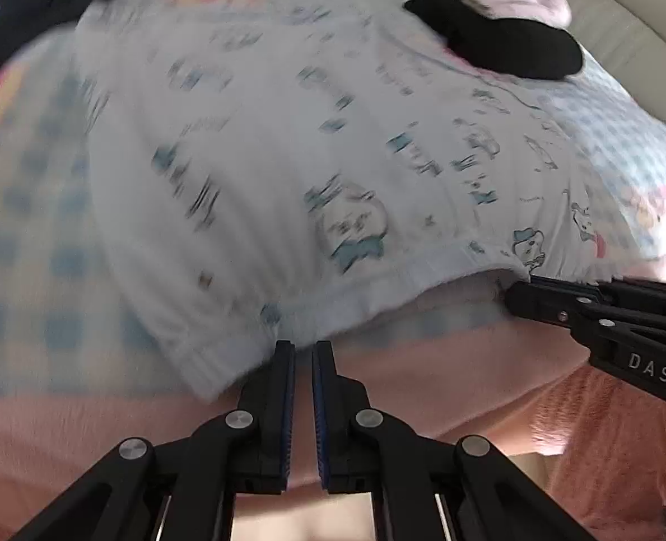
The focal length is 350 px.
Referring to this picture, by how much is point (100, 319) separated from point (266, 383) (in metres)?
0.062

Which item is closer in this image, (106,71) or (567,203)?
(106,71)

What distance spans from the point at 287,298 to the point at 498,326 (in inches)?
4.62

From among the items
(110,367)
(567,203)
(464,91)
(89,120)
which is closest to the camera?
(110,367)

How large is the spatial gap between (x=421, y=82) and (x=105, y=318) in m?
0.288

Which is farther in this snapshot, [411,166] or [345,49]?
[345,49]

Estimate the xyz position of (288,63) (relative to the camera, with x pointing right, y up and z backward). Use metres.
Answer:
(-0.028, 0.143, -0.205)

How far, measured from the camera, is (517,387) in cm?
16.7

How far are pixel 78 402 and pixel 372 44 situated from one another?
32.9 cm

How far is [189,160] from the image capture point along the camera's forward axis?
12.7cm

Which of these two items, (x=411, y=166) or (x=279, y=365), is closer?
(x=279, y=365)

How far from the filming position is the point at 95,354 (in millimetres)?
92

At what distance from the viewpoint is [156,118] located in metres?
0.136

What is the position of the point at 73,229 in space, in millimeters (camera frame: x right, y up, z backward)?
(-101, 16, -106)

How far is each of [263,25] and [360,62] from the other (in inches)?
3.68

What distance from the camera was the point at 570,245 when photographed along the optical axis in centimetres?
21.4

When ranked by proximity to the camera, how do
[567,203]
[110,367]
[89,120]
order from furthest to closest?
[567,203] → [89,120] → [110,367]

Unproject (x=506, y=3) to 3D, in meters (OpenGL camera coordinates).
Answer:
(0.290, 0.415, -0.370)

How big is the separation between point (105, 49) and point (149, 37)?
0.039 m

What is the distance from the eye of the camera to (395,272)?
13.9 centimetres

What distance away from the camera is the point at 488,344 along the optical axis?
0.536ft

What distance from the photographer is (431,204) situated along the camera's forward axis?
0.167 metres

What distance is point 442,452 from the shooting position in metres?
0.069
